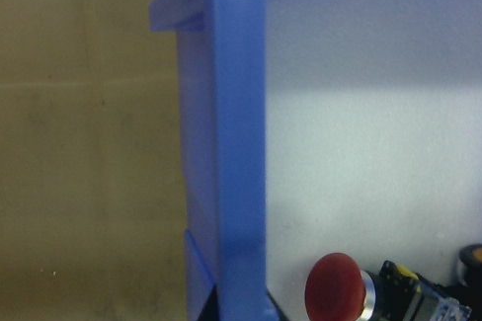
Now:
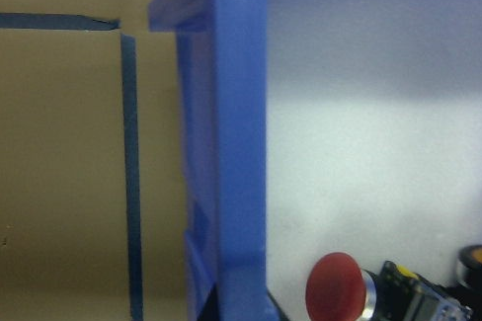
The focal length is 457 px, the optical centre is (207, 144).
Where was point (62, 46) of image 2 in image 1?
out of view
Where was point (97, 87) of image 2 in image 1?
out of view
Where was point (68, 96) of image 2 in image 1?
out of view
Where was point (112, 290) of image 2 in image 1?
out of view
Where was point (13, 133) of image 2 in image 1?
out of view
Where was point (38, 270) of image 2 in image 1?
out of view
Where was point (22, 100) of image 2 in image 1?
out of view
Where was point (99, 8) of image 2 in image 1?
out of view
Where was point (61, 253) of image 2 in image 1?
out of view
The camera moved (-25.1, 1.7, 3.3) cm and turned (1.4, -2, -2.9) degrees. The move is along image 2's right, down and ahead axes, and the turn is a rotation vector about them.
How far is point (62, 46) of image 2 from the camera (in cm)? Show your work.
Same point in image 1: out of view, so can't triangulate
Estimated depth ≈ 30.9 cm
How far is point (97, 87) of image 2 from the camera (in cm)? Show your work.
Same point in image 1: out of view, so can't triangulate
Estimated depth ≈ 31.5 cm
